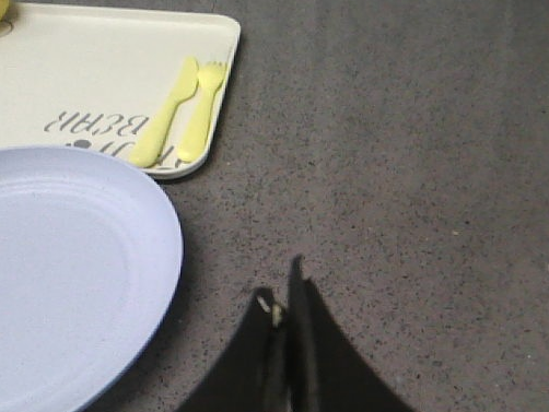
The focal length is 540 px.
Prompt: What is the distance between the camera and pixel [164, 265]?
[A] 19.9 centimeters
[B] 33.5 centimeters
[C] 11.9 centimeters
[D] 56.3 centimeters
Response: B

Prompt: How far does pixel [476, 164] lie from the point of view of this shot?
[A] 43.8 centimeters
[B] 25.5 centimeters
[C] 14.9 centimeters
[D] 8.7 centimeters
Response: A

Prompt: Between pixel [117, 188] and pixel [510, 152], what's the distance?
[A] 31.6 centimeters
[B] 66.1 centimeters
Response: A

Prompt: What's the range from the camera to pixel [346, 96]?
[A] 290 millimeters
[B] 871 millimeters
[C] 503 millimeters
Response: C

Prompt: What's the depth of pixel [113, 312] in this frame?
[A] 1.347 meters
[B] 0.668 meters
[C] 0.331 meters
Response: C

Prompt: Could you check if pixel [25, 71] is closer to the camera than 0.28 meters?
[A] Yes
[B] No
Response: B

